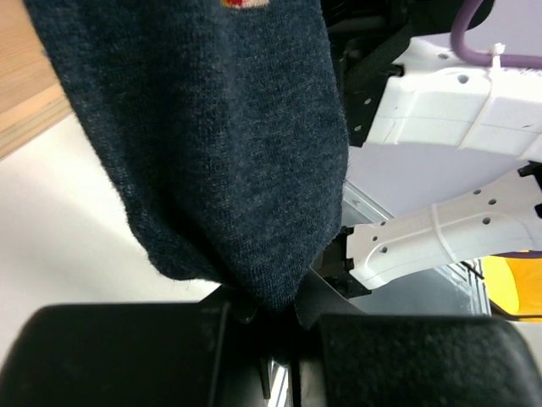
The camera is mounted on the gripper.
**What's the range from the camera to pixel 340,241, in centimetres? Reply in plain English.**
Pixel 340,241 lies at roughly 40.4 cm from the camera.

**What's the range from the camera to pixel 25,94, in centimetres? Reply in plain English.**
Pixel 25,94 lies at roughly 41.2 cm from the camera.

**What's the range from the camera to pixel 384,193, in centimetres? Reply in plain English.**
Pixel 384,193 lies at roughly 72.3 cm from the camera.

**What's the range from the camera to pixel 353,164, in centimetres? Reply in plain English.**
Pixel 353,164 lies at roughly 69.8 cm from the camera.

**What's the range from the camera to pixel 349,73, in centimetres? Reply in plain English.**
Pixel 349,73 lies at roughly 19.0 cm from the camera.

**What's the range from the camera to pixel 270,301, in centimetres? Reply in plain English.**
Pixel 270,301 lies at roughly 8.1 cm from the camera.

